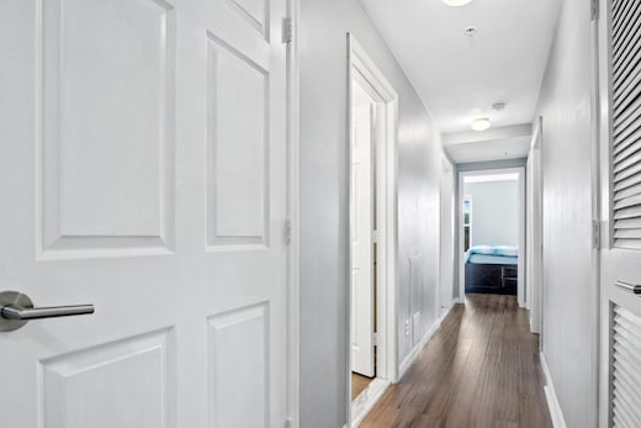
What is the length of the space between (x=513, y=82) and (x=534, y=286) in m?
2.24

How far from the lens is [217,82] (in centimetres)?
111

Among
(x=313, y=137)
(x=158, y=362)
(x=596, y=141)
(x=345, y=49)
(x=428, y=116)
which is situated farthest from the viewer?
(x=428, y=116)

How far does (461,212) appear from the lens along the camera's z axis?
20.2 ft

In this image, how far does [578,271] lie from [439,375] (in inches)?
64.8

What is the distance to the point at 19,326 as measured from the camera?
25.1 inches

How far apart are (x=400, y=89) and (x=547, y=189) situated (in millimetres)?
1347

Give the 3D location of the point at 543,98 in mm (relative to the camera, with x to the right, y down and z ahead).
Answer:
(1869, -967, 3144)

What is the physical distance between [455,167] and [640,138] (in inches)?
220

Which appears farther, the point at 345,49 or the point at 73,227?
the point at 345,49

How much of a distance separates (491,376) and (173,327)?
105 inches

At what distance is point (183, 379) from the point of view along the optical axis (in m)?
0.96

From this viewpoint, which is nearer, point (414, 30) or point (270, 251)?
point (270, 251)

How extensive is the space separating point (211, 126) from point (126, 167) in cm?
30

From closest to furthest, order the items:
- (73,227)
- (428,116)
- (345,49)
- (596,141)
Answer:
(73,227) → (596,141) → (345,49) → (428,116)

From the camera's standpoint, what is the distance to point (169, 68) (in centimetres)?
96

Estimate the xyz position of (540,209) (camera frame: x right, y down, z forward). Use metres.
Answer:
(2.30, -0.05, 3.85)

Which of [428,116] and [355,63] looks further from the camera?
[428,116]

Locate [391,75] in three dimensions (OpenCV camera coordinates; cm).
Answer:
(53, -101, 280)

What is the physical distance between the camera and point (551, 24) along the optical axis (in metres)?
2.38

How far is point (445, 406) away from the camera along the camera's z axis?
230 centimetres

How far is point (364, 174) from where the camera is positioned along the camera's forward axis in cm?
282

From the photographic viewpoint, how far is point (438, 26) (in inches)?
97.4
